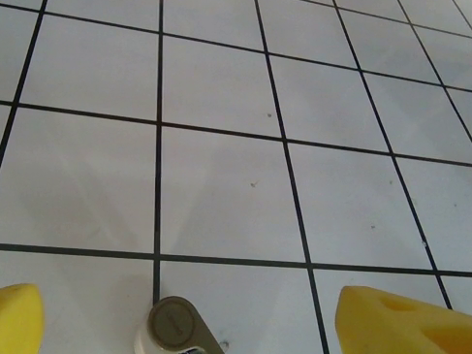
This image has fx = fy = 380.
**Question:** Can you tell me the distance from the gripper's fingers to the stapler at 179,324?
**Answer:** 9.8 centimetres

